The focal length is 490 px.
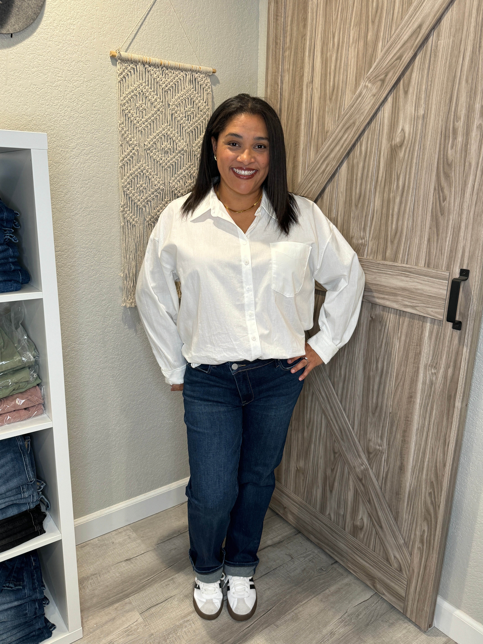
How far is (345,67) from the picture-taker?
1.63 metres

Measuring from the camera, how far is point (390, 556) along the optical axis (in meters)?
1.72

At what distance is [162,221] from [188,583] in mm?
1317

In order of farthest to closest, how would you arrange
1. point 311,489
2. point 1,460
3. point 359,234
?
point 311,489 > point 359,234 > point 1,460

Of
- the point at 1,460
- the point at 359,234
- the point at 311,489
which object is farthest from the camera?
the point at 311,489

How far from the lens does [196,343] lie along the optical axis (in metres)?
1.53

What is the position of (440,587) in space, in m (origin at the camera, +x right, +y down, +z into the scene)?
(0.67, 0.89, 1.65)

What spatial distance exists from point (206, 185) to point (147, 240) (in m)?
0.38

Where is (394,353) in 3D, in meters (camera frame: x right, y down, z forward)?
(0.51, 0.11, 1.62)

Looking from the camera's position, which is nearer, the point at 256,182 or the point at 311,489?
the point at 256,182

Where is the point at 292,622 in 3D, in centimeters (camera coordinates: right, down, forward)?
(17, 102, 166)

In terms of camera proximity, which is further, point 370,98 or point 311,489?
point 311,489

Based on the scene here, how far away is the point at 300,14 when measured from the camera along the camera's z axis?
178 centimetres

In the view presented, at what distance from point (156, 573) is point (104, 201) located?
1399 mm

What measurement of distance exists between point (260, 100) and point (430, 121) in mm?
513

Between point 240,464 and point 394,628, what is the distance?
75cm

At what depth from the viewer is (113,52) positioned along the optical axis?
163 cm

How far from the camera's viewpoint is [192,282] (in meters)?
1.51

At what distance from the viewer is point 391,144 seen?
152 centimetres

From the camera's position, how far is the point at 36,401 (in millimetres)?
1424

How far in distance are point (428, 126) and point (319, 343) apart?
0.74m

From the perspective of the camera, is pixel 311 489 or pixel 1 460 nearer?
pixel 1 460

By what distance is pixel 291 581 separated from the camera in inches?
72.1
